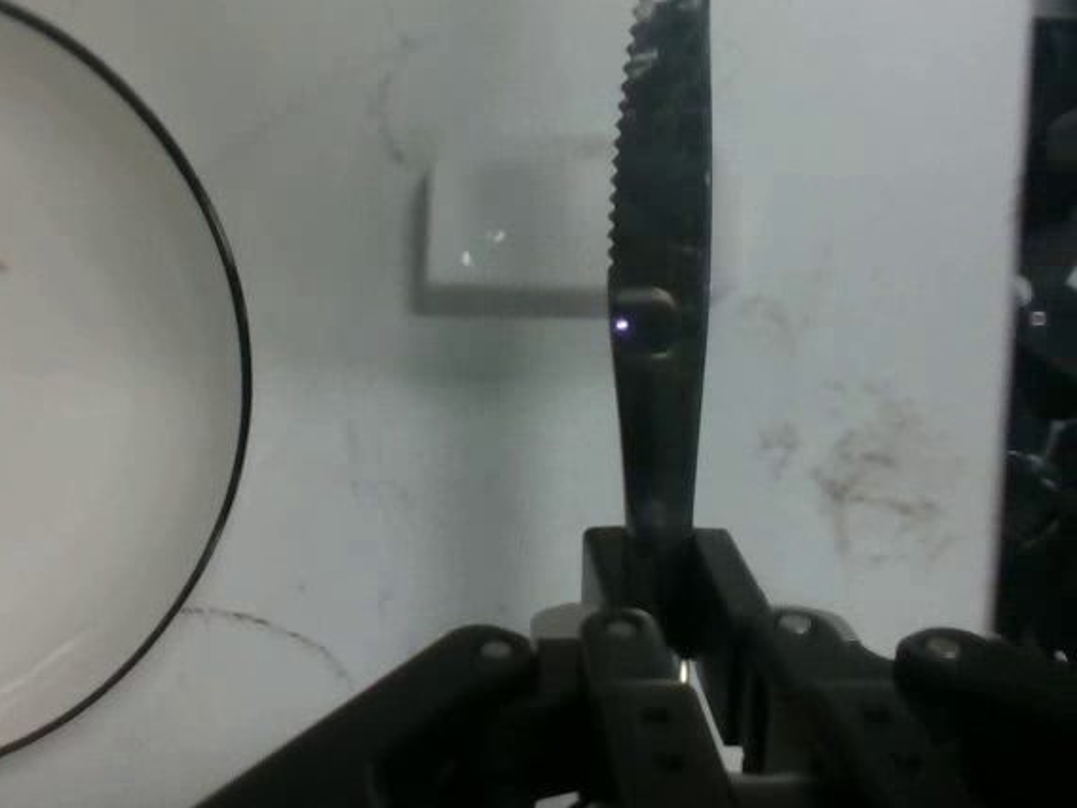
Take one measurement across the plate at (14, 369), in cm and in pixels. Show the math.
True span ≈ 16.0 cm
Opposite edges: (56, 29), (56, 727)
Span in the image = 727 − 29 = 698 px
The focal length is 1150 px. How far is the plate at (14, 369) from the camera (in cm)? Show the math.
Depth = focal length × true span ÷ span in the image = 1150 × 16.0 ÷ 698 = 26.4 cm
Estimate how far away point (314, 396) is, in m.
0.277
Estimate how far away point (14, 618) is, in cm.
27.9
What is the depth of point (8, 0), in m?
0.277
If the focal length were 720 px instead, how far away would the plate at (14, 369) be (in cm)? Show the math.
Depth = focal length × true span ÷ span in the image = 720 × 16.0 ÷ 698 = 16.5 cm
